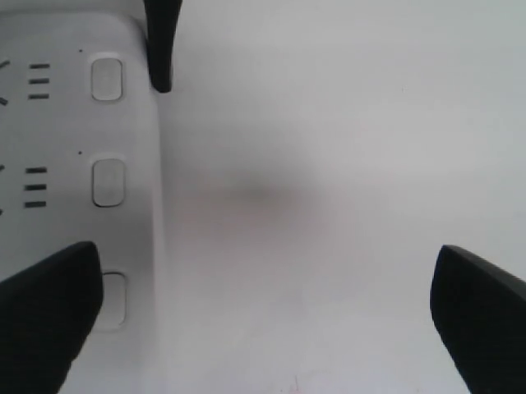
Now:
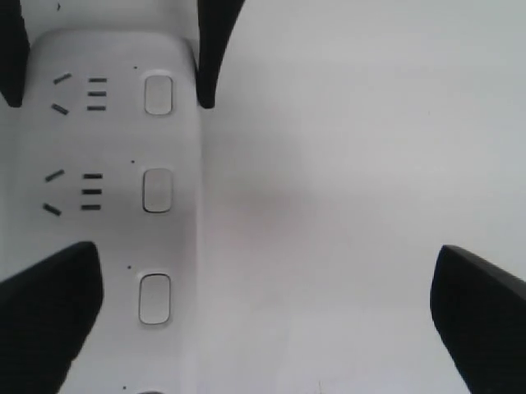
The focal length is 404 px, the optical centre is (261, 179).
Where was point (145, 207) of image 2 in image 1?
[94, 201]
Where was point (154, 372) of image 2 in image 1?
[111, 379]
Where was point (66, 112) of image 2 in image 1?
[6, 102]
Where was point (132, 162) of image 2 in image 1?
[79, 153]
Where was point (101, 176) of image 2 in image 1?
[45, 170]
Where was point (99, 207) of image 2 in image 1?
[44, 203]
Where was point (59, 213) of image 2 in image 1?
[1, 213]
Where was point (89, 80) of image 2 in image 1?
[29, 67]
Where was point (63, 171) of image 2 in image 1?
[4, 167]
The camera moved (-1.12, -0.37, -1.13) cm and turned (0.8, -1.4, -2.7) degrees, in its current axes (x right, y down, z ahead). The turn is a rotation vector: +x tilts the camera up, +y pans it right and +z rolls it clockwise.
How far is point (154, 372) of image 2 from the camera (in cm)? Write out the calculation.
Same point in image 1: (111, 379)
Lens distortion: small
Corrected for the turn = (111, 379) rotated by (-0.8, 1.4, 2.7) degrees = (112, 377)
Shift in x = 112 - 154 = -42 px
Pixels from centre = 112 - 261 = -149 px
Depth = (focal length × move right - pixels from centre × move ahead) / shift = (404 × (-1.12) - (-149) × (-1.13)) / (-42) = (-452.48 - 168.37) / (-42) = -620.85 / (-42) = 14.8 cm
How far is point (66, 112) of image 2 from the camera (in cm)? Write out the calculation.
Same point in image 1: (6, 102)
Lens distortion: small
Corrected for the turn = (6, 102) rotated by (-0.8, 1.4, 2.7) degrees = (24, 97)
Shift in x = 24 - 66 = -42 px
Pixels from centre = 24 - 261 = -237 px
Depth = (focal length × move right - pixels from centre × move ahead) / shift = (404 × (-1.12) - (-237) × (-1.13)) / (-42) = (-452.48 - 267.81) / (-42) = -720.29 / (-42) = 17.1 cm
